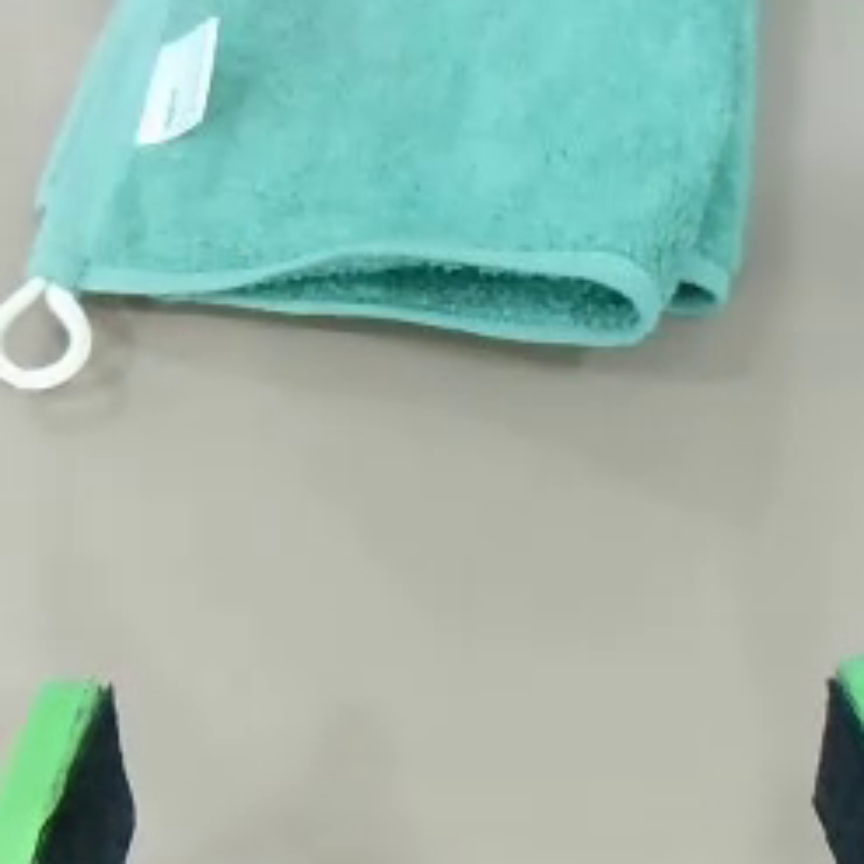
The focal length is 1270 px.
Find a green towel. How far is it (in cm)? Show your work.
Position in the image: (470, 96)
Edges: (103, 34), (749, 105)
Span in pixels = √((749 - 103)² + (105 - 34)²) = 650 px
Real span ≈ 20.0 cm
Depth = focal length · real span / span in pixels = 1270 · 20.0 / 650 = 39.1 cm
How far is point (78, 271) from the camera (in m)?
0.345
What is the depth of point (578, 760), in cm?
29.2
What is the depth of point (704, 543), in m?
0.313
